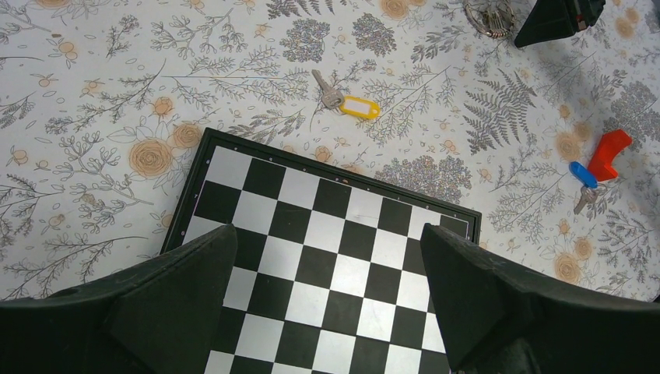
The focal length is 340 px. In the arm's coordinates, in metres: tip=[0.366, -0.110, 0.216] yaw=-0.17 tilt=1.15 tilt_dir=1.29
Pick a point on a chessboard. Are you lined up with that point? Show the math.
Chessboard: pixel (328, 312)
Going straight down, the gripper lands at: (282, 258)
Gap right in the image ≈ 0.046 m
Gap up in the image ≈ -0.049 m
Image right, in the arm's axes = (cos(yaw), sin(yaw)) = (cos(-0.17), sin(-0.17)) = (0.986, -0.169)
Image up, in the arm's axes = (-sin(yaw), cos(yaw)) = (0.169, 0.986)
Move = gap right · image right + gap up · image up = 0.046 · (0.986, -0.169) + (-0.049) · (0.169, 0.986) = (0.037, -0.056) m
New position = tip + move = (0.366, -0.110) + (0.037, -0.056) = (0.403, -0.166) m
Length of the move = √(0.037² + (-0.056)²) = 0.067 m
Lined up (within 0.02 m)? 0.067 ≥ 0.02, so no
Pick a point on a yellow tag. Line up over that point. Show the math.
Yellow tag: pixel (356, 107)
Going straight down, the gripper lands at: (282, 258)
Gap right in the image ≈ 0.080 m
Gap up in the image ≈ 0.176 m
Image right, in the arm's axes = (cos(yaw), sin(yaw)) = (cos(-0.17), sin(-0.17)) = (0.986, -0.169)
Image up, in the arm's axes = (-sin(yaw), cos(yaw)) = (0.169, 0.986)
Move = gap right · image right + gap up · image up = 0.080 · (0.986, -0.169) + 0.176 · (0.169, 0.986) = (0.109, 0.160) m
New position = tip + move = (0.366, -0.110) + (0.109, 0.160) = (0.475, 0.050) m
Length of the move = √(0.109² + 0.160²) = 0.194 m
Lined up before the move (within 0.02 m)? 0.194 ≥ 0.02, so no
